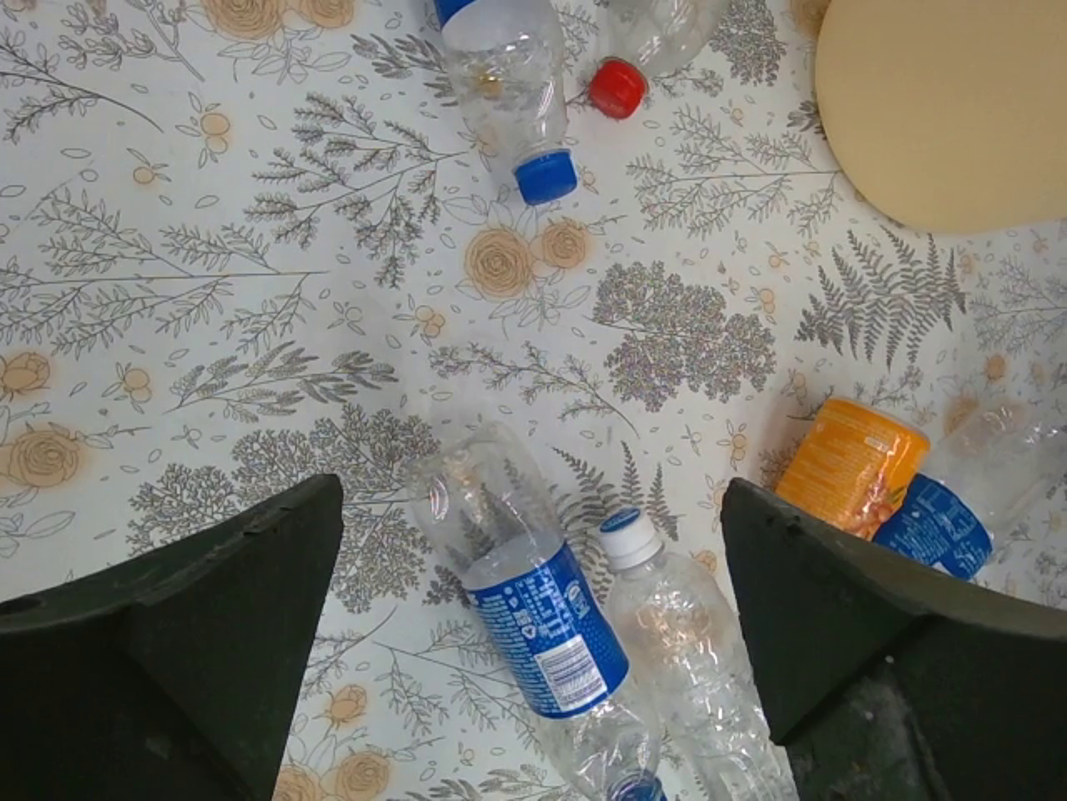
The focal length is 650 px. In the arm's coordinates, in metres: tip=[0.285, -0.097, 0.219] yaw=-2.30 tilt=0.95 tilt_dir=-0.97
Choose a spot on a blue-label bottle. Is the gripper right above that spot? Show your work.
Blue-label bottle: at (525, 609)
Going straight down, the gripper lands at: (406, 459)
Gap right in the picture ≈ 0.049 m
Gap up in the picture ≈ -0.069 m
Picture right, in the arm's axes = (cos(yaw), sin(yaw)) = (cos(-2.30), sin(-2.30)) = (-0.666, -0.746)
Picture up, in the arm's axes = (-sin(yaw), cos(yaw)) = (0.746, -0.666)
Move = gap right × picture right + gap up × picture up = 0.049 × (-0.666, -0.746) + (-0.069) × (0.746, -0.666) = (-0.084, 0.009) m
New position = tip + move = (0.285, -0.097) + (-0.084, 0.009) = (0.201, -0.088) m
Length of the move = √((-0.084)² + 0.009²) = 0.084 m
Lined up (within 0.02 m)? 0.084 ≥ 0.02, so no
